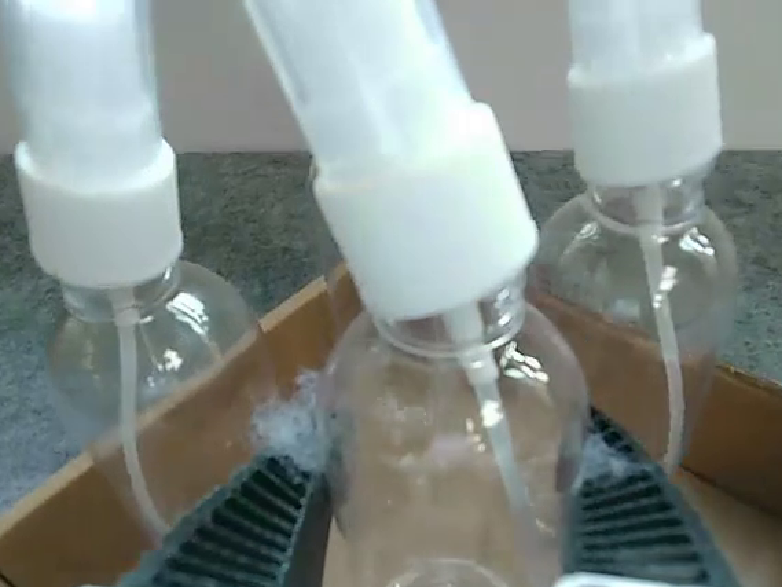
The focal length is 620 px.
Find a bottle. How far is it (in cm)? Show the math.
Pixel: (634, 268)
Endpoints: (553, 217), (731, 242)
Span in pixels = sqrt((731 - 553)**2 + (242 - 217)**2) = 180 px
Actual span ~ 3.5 cm
Distance from the camera = focal length * actual span / span in pixels = 620 * 3.5 / 180 = 12.1 cm
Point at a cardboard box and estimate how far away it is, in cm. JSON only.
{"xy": [749, 477], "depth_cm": 16.6}
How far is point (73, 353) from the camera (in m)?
0.113
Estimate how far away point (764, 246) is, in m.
0.250
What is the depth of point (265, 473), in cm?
10.1
